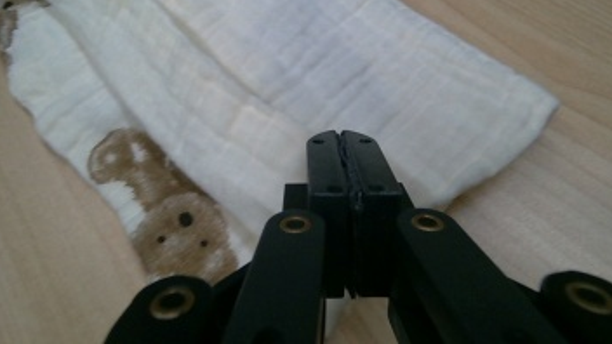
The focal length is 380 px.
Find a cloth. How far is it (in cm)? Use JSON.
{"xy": [200, 44], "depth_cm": 16.4}
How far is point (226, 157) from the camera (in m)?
0.139
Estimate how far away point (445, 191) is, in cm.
11.7
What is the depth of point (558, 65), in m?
0.139
